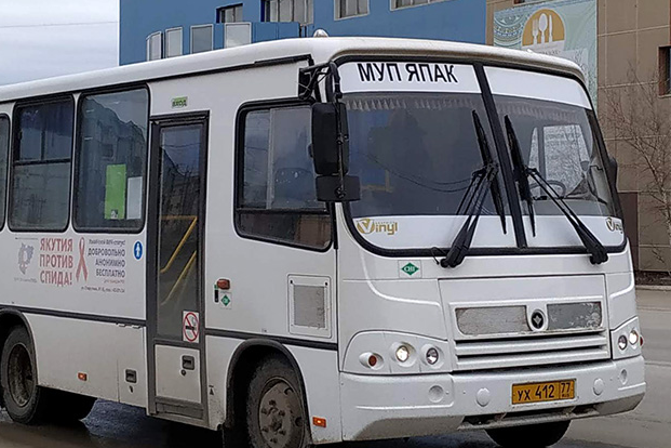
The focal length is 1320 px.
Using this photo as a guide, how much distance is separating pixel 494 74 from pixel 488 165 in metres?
0.71

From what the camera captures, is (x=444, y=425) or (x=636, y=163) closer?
(x=444, y=425)

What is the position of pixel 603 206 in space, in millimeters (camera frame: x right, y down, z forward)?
(1808, -121, 8866)

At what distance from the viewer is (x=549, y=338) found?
8.04 metres

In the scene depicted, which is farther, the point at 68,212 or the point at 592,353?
the point at 68,212

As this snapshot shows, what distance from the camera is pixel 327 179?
778cm

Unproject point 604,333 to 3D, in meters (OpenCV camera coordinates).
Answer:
(1.70, 0.69, 8.32)

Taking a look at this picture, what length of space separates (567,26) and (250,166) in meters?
34.4

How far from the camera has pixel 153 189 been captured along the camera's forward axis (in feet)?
31.0

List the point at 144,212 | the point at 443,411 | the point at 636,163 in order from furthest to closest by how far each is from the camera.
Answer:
1. the point at 636,163
2. the point at 144,212
3. the point at 443,411

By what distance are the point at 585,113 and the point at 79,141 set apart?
399 cm

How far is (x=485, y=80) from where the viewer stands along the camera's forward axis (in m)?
8.50

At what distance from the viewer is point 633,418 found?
10880 millimetres

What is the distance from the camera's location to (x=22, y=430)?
36.3 ft

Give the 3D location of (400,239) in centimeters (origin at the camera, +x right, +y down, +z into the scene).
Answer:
(38, 9, 776)

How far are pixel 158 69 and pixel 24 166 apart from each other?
222 cm

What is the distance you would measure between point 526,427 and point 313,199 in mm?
2614

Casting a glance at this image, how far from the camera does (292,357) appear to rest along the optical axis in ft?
26.6

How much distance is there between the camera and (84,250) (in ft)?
33.5

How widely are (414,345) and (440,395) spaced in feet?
1.06

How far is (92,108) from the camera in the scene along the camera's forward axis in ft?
33.9

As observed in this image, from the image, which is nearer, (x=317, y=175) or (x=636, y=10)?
(x=317, y=175)

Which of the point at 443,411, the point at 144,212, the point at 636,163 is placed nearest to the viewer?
the point at 443,411
